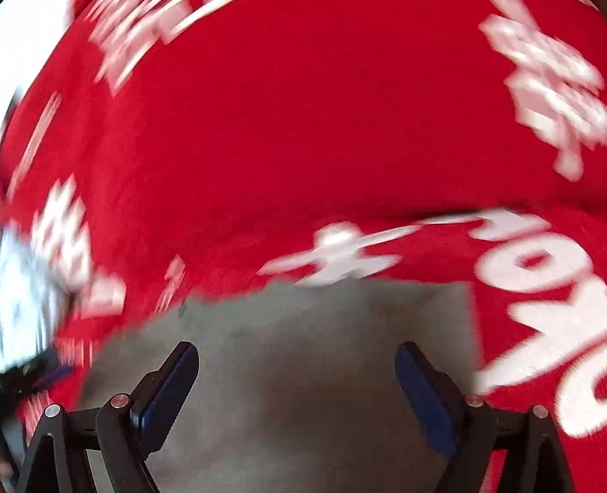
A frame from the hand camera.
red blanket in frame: Yes.
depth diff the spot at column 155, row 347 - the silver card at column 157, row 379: Not visible.
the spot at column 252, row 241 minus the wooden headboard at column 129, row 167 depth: Not in view.
